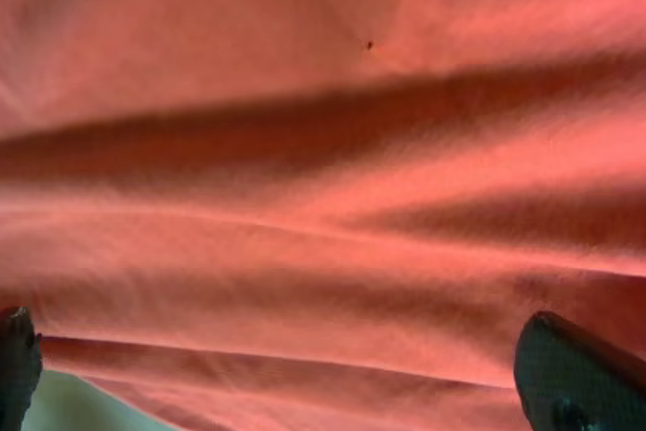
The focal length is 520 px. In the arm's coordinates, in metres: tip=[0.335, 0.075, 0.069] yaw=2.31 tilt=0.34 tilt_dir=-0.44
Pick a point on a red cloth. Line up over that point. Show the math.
Red cloth: pixel (287, 114)
Going straight down, the gripper lands at: (359, 132)
Offset right in the image: about -0.023 m
Offset up in the image: about 0.002 m
Image right, in the arm's axes = (cos(yaw), sin(yaw)) = (cos(2.31), sin(2.31)) = (-0.674, 0.739)
Image up, in the arm's axes = (-sin(yaw), cos(yaw)) = (-0.739, -0.674)
Move = offset right * image right + offset up * image up = -0.023 * (-0.674, 0.739) + 0.002 * (-0.739, -0.674) = (0.014, -0.018) m
Target = tip + move = (0.335, 0.075) + (0.014, -0.018) = (0.349, 0.057) m
Distance to move = sqrt(0.014^2 + (-0.018)^2) = 0.023 m
Lined up before moving (within 0.02 m)? 0.023 >= 0.02, so no
